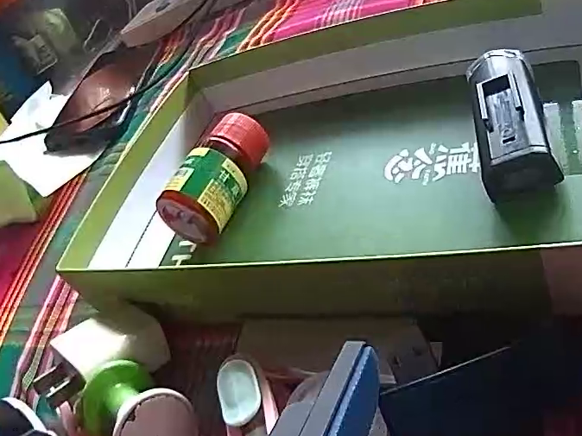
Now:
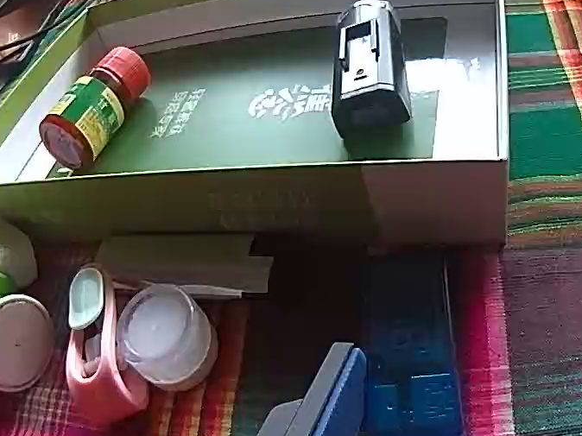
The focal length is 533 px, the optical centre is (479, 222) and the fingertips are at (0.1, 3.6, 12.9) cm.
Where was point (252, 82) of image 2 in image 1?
[383, 142]
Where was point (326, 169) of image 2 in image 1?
[499, 254]
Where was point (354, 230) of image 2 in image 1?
[524, 307]
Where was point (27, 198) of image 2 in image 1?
[154, 283]
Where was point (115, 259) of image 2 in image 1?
[261, 346]
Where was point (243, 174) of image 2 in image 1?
[408, 260]
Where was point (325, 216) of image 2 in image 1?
[494, 295]
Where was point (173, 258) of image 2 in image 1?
[325, 342]
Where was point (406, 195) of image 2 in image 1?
out of view
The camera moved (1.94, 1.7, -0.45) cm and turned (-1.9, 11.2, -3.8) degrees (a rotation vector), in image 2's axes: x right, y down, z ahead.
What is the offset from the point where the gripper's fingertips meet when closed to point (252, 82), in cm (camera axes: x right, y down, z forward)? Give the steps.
In image 1: (383, 142)
Lens distortion: too large to triangulate
Depth by eye ≈ 21.8 cm
Right of the camera ≈ -10.2 cm
Down from the camera ≈ -6.3 cm
Offset = (right, down, depth) − fingertips = (-10.2, -6.3, 21.8) − (0.1, 3.6, 12.9) = (-10.3, -9.9, 8.9) cm
Is that point where the fingertips would close? no
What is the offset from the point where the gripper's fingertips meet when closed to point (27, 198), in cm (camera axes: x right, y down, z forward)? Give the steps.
In image 1: (154, 283)
Lens distortion: too large to triangulate
Depth by eye ≈ 14.3 cm
Right of the camera ≈ -16.7 cm
Down from the camera ≈ -0.9 cm
Offset = (right, down, depth) − fingertips = (-16.7, -0.9, 14.3) − (0.1, 3.6, 12.9) = (-16.8, -4.5, 1.4) cm
Is that point where the fingertips would close? no
